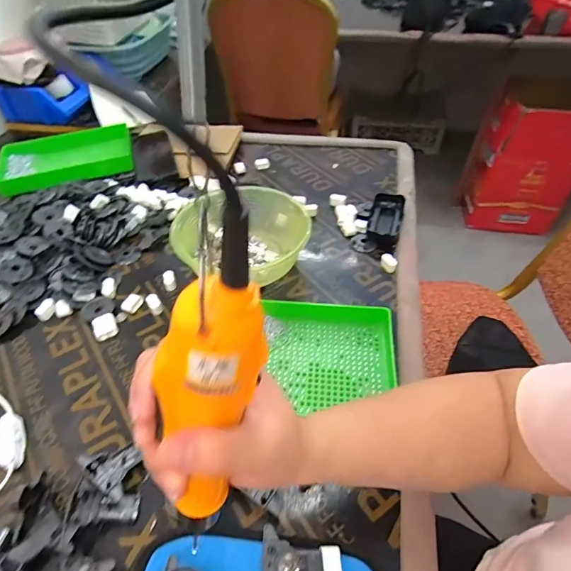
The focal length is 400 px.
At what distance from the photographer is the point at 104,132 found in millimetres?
818

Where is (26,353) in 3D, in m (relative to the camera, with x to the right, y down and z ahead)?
(-0.323, 0.085, 0.488)

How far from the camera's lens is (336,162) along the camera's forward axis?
78.4cm

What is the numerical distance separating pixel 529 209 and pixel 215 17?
137.9 centimetres

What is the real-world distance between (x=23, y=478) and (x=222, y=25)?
1.491m

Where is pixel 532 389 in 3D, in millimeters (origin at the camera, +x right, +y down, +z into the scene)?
(181, 76, 288)

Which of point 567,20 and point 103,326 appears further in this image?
point 567,20

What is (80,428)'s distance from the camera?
1.373ft

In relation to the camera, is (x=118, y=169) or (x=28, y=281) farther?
(x=118, y=169)

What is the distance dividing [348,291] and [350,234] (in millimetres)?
121

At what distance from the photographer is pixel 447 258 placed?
69.49 inches

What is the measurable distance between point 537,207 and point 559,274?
36.74 inches

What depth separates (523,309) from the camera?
3.708ft

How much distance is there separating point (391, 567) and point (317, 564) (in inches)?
2.69

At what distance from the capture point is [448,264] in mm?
1769

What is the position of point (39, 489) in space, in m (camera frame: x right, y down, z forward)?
(-0.227, 0.188, 0.357)

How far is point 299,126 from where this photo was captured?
152.1 centimetres

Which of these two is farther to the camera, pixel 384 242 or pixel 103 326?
pixel 384 242

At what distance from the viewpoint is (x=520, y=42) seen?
4.003 ft

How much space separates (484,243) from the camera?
172.3cm

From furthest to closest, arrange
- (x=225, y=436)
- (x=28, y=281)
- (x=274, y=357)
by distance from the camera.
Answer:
(x=28, y=281) > (x=274, y=357) > (x=225, y=436)

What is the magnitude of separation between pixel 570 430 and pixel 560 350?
1034 millimetres

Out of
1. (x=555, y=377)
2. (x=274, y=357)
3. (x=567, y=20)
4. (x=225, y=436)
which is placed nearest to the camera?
(x=225, y=436)
